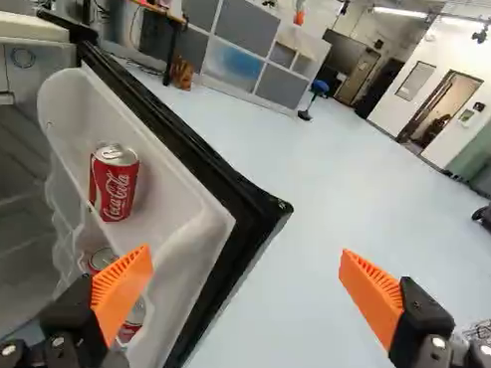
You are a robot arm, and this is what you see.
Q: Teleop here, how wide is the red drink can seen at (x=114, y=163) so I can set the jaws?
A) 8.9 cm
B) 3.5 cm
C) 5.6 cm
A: C)
